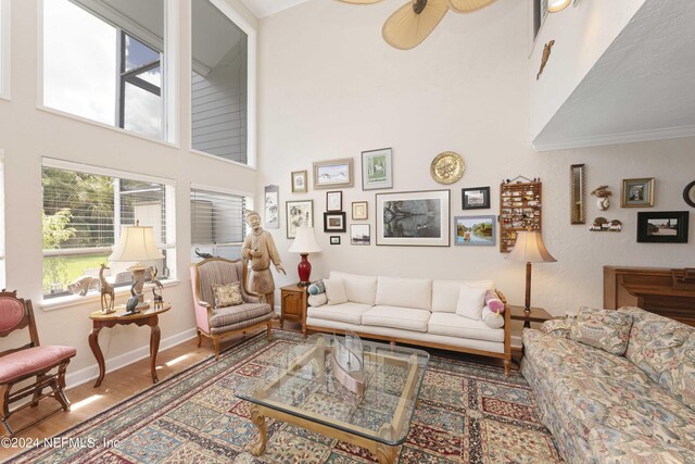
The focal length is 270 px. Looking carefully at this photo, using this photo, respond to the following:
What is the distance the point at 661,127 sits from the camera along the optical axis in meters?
2.70

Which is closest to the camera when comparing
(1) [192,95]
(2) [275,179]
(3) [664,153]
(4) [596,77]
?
(4) [596,77]

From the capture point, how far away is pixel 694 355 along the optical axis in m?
1.71

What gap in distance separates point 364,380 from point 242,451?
91cm

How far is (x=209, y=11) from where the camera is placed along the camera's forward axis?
4160mm

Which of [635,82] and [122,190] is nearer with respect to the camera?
[635,82]

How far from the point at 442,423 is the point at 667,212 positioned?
10.3 ft

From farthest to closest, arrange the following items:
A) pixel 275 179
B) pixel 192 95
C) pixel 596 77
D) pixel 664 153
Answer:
1. pixel 275 179
2. pixel 192 95
3. pixel 664 153
4. pixel 596 77

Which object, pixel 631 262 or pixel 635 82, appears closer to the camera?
pixel 635 82

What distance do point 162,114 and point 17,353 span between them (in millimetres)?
2840

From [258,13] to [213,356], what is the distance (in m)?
5.48

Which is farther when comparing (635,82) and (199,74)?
(199,74)

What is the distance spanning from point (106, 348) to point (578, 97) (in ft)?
15.8

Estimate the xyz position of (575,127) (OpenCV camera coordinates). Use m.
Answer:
(2.23, -1.02, 2.68)

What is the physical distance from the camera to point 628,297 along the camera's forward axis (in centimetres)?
270

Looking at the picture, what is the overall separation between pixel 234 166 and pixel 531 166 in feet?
13.7

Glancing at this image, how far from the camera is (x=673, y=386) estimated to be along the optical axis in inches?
67.7

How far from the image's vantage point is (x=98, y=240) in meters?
2.82

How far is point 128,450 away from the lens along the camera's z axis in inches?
71.2

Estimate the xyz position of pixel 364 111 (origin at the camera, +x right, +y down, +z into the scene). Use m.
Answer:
(0.25, -1.81, 4.11)

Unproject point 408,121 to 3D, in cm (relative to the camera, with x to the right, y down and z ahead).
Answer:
(86, -156, 385)

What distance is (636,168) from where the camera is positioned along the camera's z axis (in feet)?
9.49

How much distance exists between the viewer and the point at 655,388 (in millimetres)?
1769
